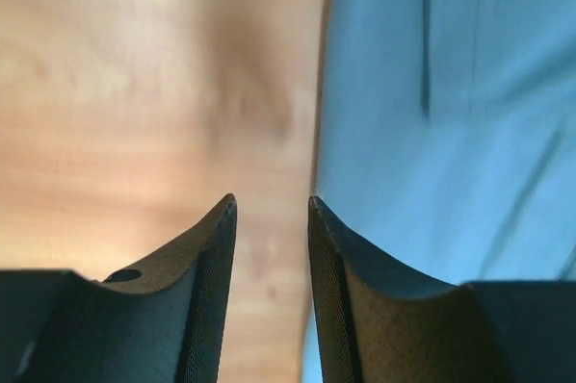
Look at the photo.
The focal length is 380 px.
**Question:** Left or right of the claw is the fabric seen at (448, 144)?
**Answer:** right

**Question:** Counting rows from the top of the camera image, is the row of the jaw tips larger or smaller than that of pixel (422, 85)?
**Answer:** larger

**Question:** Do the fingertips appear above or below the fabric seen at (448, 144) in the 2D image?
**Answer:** below

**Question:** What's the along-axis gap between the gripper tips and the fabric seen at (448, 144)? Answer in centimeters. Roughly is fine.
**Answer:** 4

